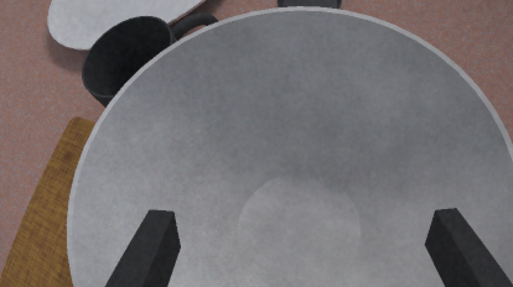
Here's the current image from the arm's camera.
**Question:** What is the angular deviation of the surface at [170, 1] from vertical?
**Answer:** ~90°

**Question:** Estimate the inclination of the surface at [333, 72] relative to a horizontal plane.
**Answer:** ~58°

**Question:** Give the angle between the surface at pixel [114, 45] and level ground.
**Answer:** ~88°

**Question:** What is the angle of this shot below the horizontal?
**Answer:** ~63°

